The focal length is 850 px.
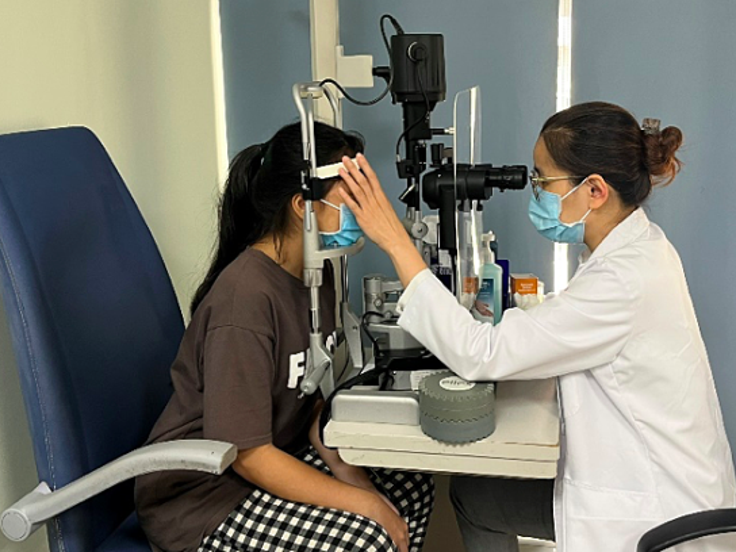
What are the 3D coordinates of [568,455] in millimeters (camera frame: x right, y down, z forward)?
(335, 299, 1403)

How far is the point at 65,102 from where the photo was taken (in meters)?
1.62

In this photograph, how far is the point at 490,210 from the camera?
88.0 inches

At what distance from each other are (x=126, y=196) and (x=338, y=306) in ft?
1.50

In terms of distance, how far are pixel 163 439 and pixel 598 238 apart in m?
0.82

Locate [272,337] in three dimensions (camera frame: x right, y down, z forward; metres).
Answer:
(-0.16, 0.10, 1.39)

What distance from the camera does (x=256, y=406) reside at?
4.35 ft

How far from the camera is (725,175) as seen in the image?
6.89 ft

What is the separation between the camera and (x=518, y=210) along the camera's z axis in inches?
87.6

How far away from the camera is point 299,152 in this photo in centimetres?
147

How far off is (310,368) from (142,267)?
384mm

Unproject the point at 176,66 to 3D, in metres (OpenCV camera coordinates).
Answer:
(-0.46, -0.51, 2.07)

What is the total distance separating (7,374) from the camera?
1475 mm

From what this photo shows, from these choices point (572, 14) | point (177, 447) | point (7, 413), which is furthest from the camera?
point (572, 14)

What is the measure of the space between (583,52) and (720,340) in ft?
2.73

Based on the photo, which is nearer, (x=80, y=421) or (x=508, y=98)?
(x=80, y=421)

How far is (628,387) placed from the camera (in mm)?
1368

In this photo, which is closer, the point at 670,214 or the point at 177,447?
the point at 177,447

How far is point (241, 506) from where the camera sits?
4.54ft

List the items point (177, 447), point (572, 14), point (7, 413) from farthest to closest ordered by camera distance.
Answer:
1. point (572, 14)
2. point (7, 413)
3. point (177, 447)

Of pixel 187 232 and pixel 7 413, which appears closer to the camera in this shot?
pixel 7 413

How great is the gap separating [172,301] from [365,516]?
58cm

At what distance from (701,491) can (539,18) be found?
4.10ft
